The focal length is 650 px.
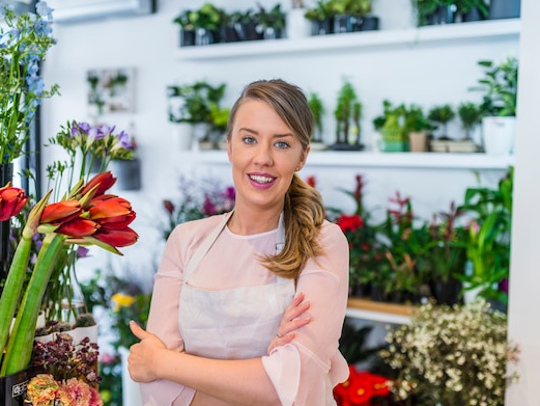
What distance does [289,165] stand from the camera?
1485 mm

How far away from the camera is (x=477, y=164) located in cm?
277

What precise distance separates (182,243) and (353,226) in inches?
59.4

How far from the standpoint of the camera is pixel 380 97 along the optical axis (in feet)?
10.6

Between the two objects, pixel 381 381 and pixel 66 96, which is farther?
pixel 66 96

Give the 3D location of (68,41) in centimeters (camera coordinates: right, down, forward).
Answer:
(-131, -105, 422)

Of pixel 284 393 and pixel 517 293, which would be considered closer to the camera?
pixel 284 393

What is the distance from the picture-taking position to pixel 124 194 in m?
4.11

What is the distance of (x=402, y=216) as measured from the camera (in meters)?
3.03

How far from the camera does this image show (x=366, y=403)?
269 centimetres

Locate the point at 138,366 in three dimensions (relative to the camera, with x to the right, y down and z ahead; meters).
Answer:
(-0.29, 0.36, 1.42)

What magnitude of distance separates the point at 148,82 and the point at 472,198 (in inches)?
81.0

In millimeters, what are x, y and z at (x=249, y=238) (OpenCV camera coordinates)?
(-50, 85, 1566)

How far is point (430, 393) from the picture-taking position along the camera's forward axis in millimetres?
2465

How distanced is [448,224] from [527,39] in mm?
942

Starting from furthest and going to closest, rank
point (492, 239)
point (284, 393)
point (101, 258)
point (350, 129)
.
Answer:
point (101, 258) > point (350, 129) > point (492, 239) > point (284, 393)

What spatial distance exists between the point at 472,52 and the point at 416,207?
77 centimetres

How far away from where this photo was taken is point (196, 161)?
3.77 metres

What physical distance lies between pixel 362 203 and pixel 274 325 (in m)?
1.89

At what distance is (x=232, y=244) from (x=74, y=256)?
1.21ft

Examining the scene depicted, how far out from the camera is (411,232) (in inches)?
116

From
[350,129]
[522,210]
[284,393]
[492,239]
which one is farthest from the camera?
[350,129]

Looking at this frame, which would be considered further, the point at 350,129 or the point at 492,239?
the point at 350,129
